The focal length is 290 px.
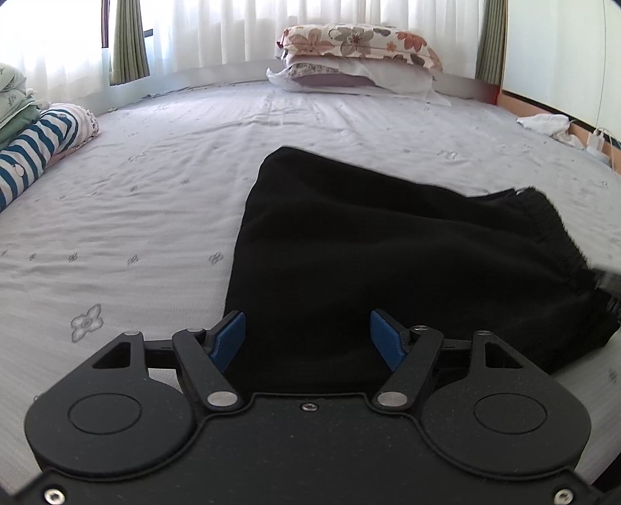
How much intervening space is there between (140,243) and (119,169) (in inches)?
10.77

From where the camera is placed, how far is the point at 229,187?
336 millimetres

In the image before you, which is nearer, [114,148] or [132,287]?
[132,287]

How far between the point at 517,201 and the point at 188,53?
1713mm

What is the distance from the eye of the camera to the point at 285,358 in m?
0.14

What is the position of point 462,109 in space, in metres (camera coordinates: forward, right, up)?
(1.039, 0.668, 0.590)

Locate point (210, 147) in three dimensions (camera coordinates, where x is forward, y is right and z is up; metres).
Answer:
(0.467, -0.176, 0.170)

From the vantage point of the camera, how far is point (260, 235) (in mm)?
215

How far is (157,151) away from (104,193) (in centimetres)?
16.6

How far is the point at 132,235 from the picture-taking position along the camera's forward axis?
0.26 meters

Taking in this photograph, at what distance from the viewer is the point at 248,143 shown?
47.4 cm

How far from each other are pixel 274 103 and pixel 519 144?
30.17 inches

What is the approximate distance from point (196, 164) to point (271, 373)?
35.8 cm

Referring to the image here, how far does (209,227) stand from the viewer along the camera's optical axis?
266 mm

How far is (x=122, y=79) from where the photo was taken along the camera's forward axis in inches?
44.99

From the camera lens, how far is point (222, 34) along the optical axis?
4.041 ft

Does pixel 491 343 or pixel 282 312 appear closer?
pixel 491 343

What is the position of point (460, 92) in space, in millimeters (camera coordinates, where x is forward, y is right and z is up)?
(1465, 947, 959)

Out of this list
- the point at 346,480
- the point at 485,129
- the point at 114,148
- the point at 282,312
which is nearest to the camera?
the point at 346,480

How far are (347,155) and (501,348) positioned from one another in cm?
39.5

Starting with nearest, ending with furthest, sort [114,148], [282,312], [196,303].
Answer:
[282,312]
[196,303]
[114,148]

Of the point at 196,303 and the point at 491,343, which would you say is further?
the point at 196,303
